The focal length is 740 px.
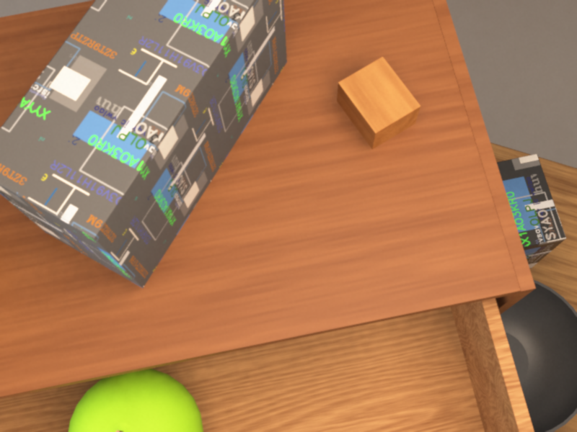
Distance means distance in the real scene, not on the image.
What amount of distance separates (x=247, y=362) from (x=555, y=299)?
17.27 inches

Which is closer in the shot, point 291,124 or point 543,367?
point 291,124

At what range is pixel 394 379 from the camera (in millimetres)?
493

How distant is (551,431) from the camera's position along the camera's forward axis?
75.3 cm

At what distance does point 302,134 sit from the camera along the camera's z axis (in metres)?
0.431

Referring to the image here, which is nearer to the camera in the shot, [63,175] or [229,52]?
[63,175]

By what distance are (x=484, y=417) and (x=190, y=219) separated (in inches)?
8.96

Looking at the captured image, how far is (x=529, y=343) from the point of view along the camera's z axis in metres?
0.836

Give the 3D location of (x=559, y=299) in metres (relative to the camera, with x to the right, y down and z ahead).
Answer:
(0.291, 0.090, 0.799)

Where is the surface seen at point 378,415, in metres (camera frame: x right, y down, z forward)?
(0.059, 0.131, 0.486)

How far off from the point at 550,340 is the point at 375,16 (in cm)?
51.3

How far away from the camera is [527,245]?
0.716m

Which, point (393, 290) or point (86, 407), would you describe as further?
point (86, 407)

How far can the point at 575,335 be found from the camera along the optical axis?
0.801 metres

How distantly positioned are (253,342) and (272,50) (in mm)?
159

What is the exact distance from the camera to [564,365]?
31.92 inches

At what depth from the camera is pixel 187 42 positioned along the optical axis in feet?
1.112
